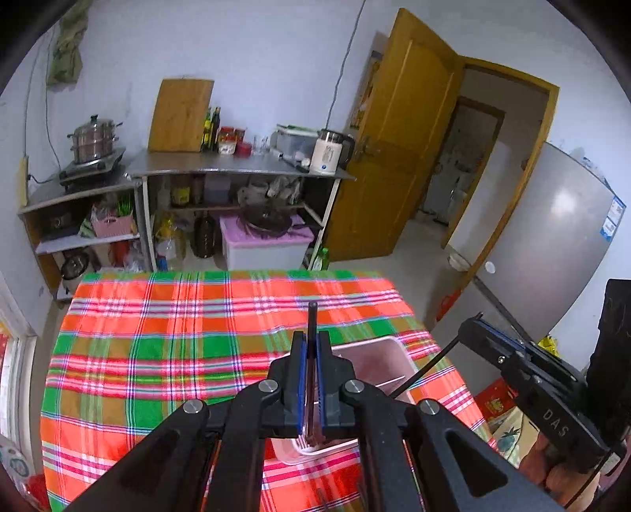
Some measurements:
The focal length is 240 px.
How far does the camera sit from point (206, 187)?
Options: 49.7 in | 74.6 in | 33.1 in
49.7 in
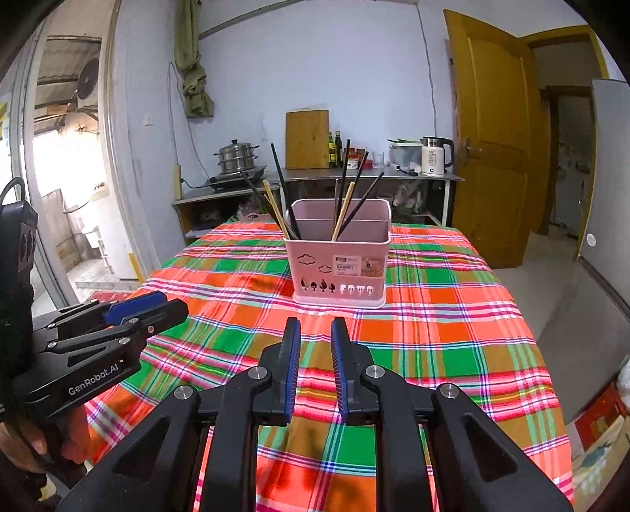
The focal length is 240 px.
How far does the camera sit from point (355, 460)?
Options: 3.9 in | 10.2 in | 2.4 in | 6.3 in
6.3 in
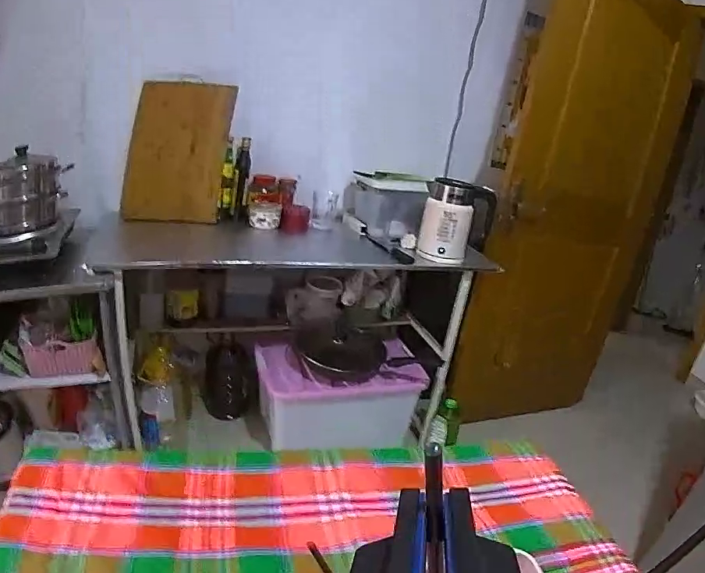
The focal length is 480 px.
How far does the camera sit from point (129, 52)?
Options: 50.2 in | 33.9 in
50.2 in
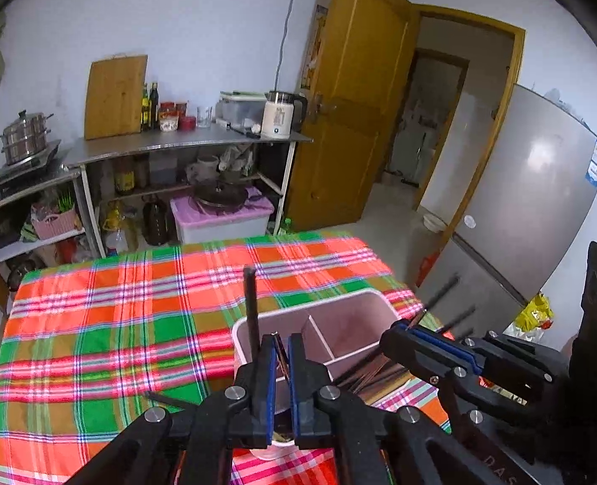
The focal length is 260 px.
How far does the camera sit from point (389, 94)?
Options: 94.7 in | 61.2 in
61.2 in
